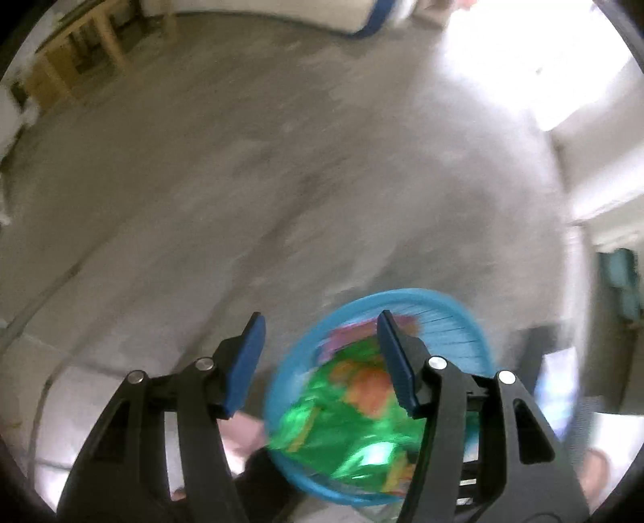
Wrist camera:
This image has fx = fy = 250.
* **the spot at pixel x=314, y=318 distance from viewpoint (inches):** 18.3
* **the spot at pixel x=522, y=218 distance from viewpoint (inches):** 23.1
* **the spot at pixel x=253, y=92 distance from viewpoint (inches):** 22.5
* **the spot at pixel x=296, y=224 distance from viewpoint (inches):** 19.8
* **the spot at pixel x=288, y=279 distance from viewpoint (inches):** 18.7
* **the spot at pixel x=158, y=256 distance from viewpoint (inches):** 17.6
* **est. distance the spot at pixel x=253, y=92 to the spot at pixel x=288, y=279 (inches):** 21.3
